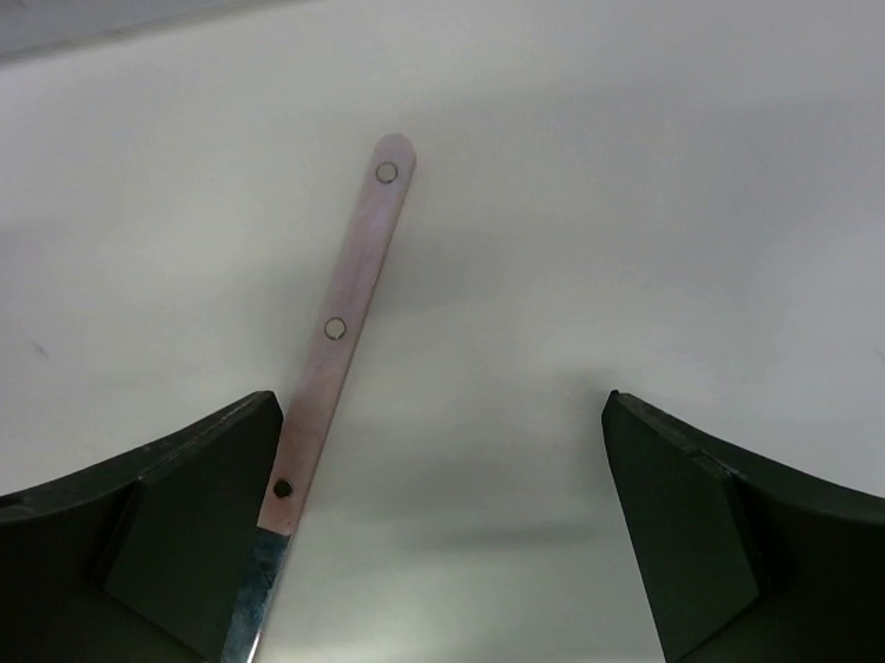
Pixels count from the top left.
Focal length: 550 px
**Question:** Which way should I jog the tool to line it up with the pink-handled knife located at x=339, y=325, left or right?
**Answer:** Left

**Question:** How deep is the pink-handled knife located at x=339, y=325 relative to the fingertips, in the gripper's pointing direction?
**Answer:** 0.020 m

